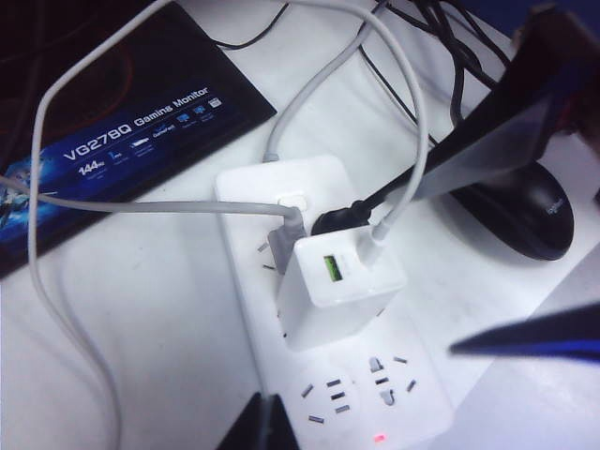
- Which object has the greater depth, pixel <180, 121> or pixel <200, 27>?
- Pixel <200, 27>.
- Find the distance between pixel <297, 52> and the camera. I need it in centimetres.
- 38.7 centimeters.
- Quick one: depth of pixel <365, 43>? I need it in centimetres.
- 41.1 centimeters.
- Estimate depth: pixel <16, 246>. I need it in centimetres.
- 24.5 centimeters.
